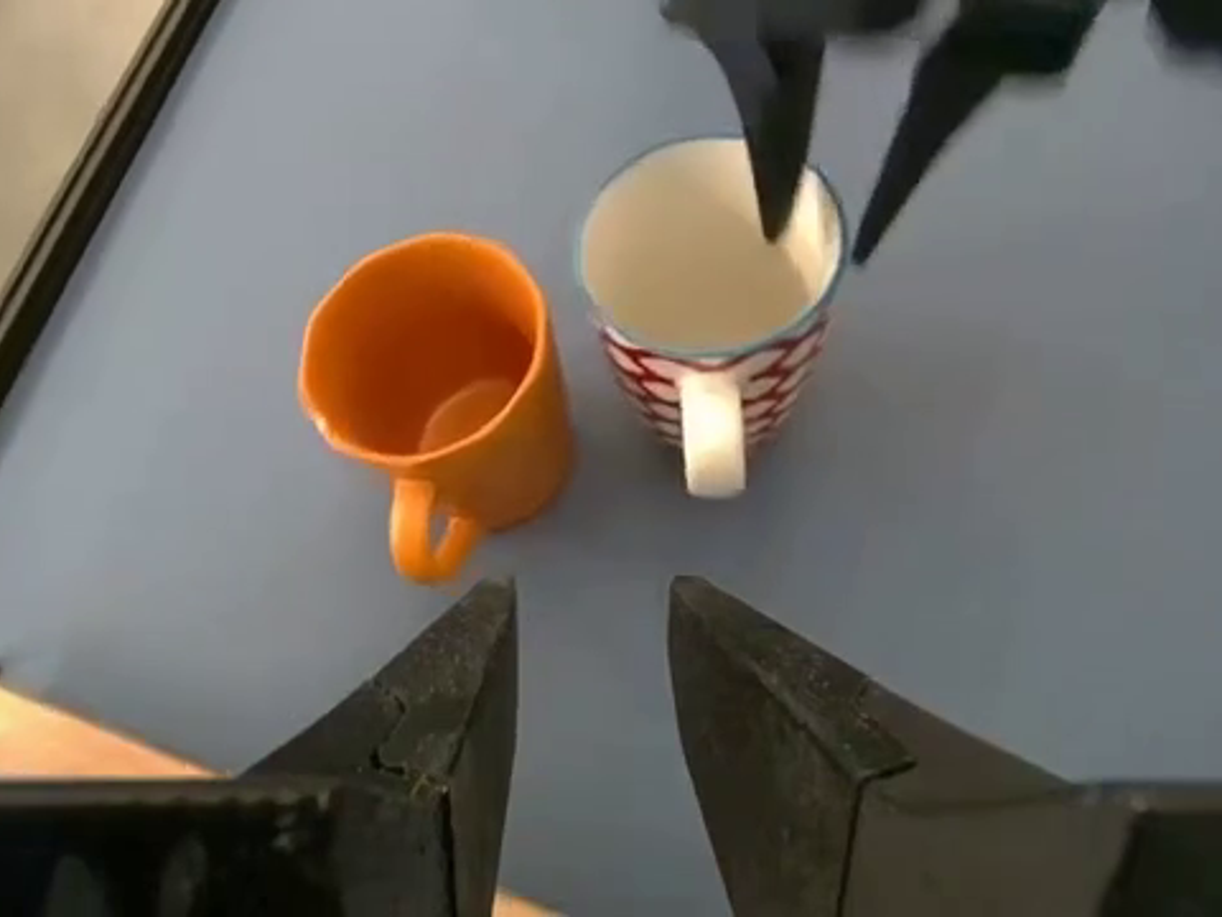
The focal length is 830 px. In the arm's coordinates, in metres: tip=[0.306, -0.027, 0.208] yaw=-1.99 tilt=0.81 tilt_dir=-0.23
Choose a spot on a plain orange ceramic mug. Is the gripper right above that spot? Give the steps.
Plain orange ceramic mug: pixel (436, 383)
Spot straight below the gripper: (664, 768)
Offset right in the image ≈ -0.083 m
Offset up in the image ≈ 0.155 m
Image right, in the arm's axes = (cos(yaw), sin(yaw)) = (cos(-1.99), sin(-1.99)) = (-0.407, -0.913)
Image up, in the arm's axes = (-sin(yaw), cos(yaw)) = (0.913, -0.407)
Move = offset right * image right + offset up * image up = -0.083 * (-0.407, -0.913) + 0.155 * (0.913, -0.407) = (0.175, 0.013) m
New position = tip + move = (0.306, -0.027) + (0.175, 0.013) = (0.481, -0.014) m
Length of the move = sqrt(0.175^2 + 0.013^2) = 0.175 m
Lined up (within 0.02 m)? 0.175 >= 0.02, so no
